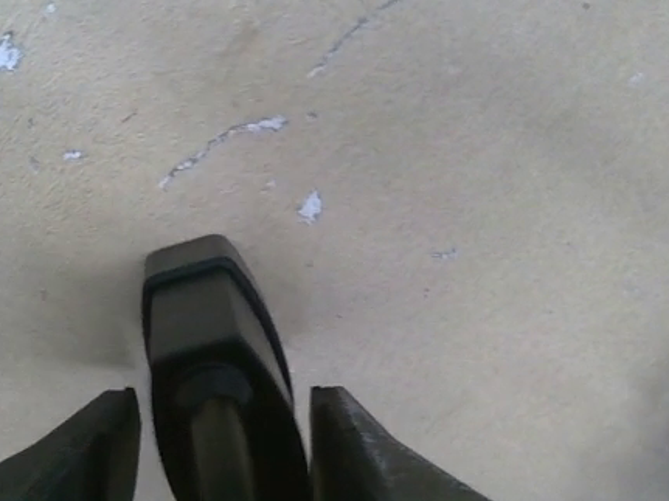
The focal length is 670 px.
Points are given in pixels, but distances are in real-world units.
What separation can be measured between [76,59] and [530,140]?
103 mm

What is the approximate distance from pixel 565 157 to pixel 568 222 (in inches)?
0.67

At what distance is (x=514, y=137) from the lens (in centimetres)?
16.1

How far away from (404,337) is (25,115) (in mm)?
103

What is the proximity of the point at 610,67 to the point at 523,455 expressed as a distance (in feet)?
0.353

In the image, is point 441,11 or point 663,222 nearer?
point 441,11

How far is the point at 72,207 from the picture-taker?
0.139m

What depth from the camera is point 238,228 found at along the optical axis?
0.496 feet

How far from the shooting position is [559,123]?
16.3 centimetres

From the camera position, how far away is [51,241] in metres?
0.140

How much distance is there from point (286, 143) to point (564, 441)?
0.122 m

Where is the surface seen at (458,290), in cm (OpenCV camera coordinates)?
(3.1, 1.0, 17.2)

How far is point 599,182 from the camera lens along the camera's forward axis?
172 millimetres

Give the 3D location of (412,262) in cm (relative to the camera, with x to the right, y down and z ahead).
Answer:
(1.8, 0.3, 16.6)

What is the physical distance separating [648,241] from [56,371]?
6.01 inches

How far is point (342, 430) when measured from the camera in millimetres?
114

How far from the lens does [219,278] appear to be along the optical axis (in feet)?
0.432

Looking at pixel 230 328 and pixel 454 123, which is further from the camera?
pixel 454 123

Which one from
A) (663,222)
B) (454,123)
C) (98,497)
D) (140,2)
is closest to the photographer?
(98,497)

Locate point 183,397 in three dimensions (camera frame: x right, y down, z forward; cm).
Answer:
(-2.6, 2.5, 11.0)

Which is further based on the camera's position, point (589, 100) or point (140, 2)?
point (589, 100)

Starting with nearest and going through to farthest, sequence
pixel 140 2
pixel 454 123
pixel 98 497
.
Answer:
pixel 98 497 < pixel 140 2 < pixel 454 123

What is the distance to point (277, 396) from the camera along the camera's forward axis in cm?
11.5
